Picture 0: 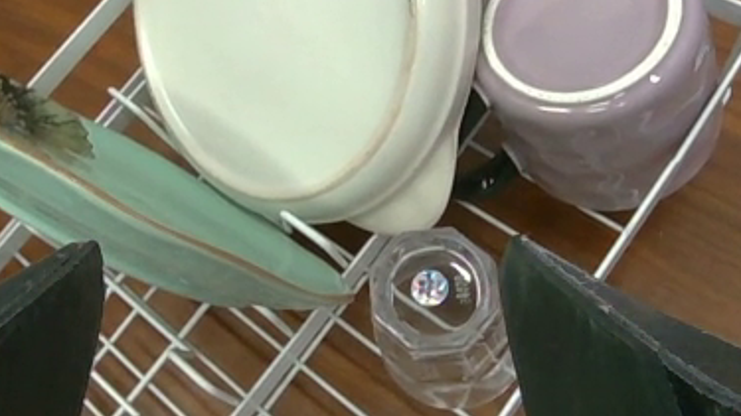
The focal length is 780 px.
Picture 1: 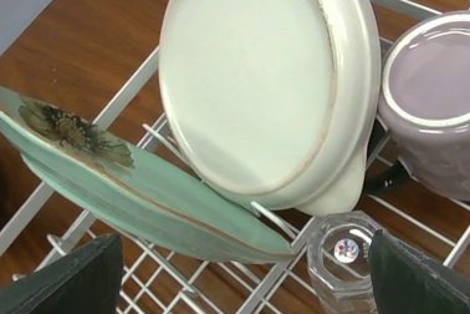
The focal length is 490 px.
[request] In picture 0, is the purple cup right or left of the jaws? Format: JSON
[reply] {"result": "right"}
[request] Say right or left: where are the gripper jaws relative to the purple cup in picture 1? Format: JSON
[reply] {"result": "left"}
